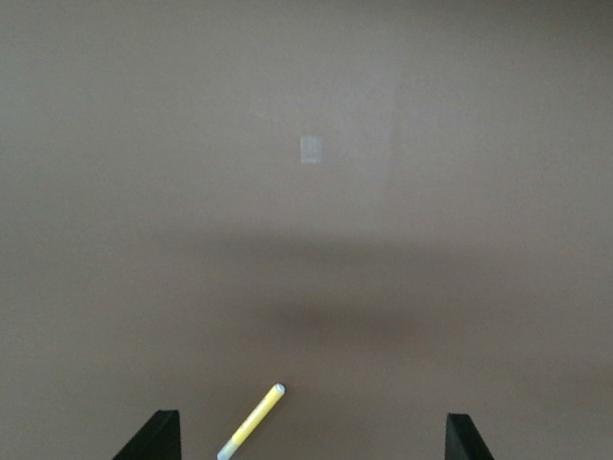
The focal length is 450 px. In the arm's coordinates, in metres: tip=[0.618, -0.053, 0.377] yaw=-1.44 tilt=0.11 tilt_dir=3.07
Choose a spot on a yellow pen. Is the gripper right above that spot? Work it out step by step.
Yellow pen: at (275, 393)
Spot straight below the gripper: (341, 240)
Gap right in the picture ≈ -0.086 m
Gap up in the picture ≈ -0.190 m
Picture right, in the arm's axes = (cos(yaw), sin(yaw)) = (cos(-1.44), sin(-1.44)) = (0.130, -0.991)
Picture up, in the arm's axes = (-sin(yaw), cos(yaw)) = (0.991, 0.130)
Move = gap right × picture right + gap up × picture up = -0.086 × (0.130, -0.991) + (-0.190) × (0.991, 0.130) = (-0.199, 0.061) m
New position = tip + move = (0.618, -0.053) + (-0.199, 0.061) = (0.419, 0.008) m
Distance to move = √((-0.199)² + 0.061²) = 0.208 m
Lined up (within 0.02 m)? 0.208 ≥ 0.02, so no
